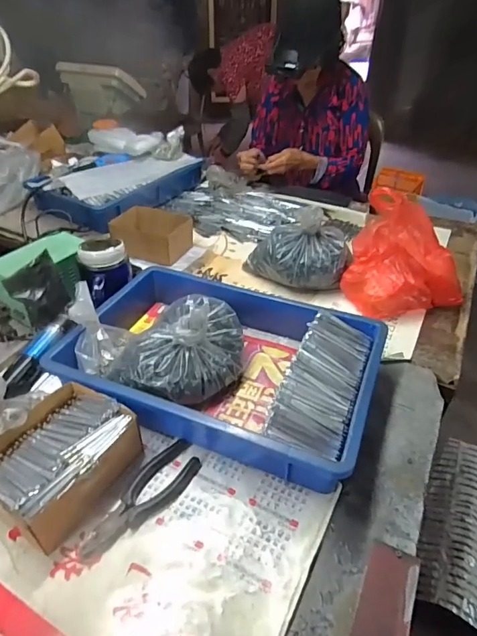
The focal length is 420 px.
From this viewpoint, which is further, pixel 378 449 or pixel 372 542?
pixel 378 449

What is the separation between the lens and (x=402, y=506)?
49.6cm

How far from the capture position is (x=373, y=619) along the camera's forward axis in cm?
40.6

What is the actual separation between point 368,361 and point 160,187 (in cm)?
75.5

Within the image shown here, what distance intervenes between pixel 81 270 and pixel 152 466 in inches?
14.85

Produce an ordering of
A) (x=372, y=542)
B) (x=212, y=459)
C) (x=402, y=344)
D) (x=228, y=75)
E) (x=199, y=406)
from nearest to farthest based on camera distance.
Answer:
(x=372, y=542) → (x=212, y=459) → (x=199, y=406) → (x=402, y=344) → (x=228, y=75)

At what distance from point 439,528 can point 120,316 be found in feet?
2.830

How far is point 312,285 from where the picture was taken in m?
0.800

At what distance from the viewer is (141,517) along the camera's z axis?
0.488 metres

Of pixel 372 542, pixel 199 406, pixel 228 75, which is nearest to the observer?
pixel 372 542

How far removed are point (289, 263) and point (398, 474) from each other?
0.416 m

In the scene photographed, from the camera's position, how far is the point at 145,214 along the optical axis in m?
0.976

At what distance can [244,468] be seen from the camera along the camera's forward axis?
53.7 cm

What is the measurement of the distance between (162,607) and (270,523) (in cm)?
13.9

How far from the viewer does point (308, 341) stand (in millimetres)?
604

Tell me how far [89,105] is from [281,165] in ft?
2.204

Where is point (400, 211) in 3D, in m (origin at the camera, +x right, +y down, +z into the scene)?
(0.294, -0.193, 0.770)

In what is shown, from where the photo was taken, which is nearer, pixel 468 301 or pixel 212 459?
pixel 212 459

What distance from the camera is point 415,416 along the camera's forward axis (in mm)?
594

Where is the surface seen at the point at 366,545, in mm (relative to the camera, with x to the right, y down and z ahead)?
(139, 249, 463)

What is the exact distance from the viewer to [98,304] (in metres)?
0.698

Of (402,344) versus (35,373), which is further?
(402,344)

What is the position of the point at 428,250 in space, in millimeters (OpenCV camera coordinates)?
(348, -123, 775)
